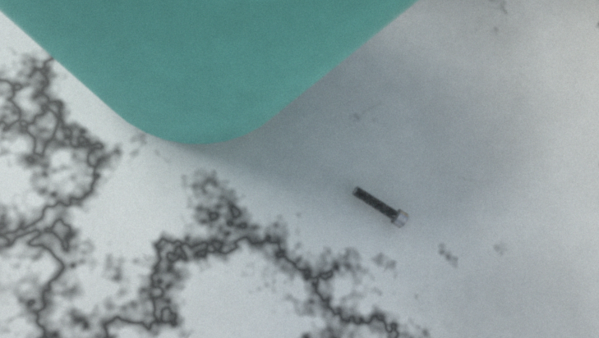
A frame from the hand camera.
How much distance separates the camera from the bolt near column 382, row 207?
13.5 cm
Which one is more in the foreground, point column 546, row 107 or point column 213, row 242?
point column 213, row 242
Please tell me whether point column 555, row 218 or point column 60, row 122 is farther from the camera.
point column 555, row 218
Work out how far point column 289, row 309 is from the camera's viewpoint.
12.8 cm
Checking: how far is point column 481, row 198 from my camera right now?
14.6 cm
